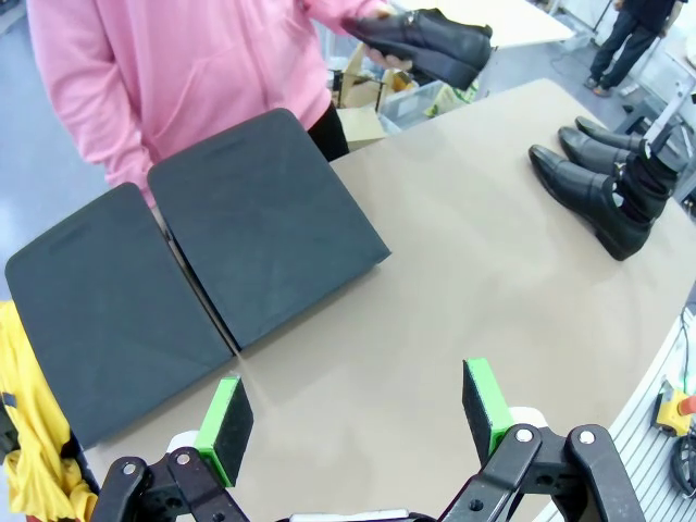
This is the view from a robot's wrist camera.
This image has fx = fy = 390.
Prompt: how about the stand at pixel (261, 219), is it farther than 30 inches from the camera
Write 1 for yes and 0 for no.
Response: 0

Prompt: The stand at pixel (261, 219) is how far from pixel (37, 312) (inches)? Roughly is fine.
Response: About 12 inches.

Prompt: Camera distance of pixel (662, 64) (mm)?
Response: About 2584 millimetres.

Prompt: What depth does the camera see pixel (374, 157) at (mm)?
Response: About 646 millimetres.

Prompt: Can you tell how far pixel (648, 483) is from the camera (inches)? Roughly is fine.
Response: About 21 inches.

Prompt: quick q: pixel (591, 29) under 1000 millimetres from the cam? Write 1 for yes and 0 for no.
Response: 0

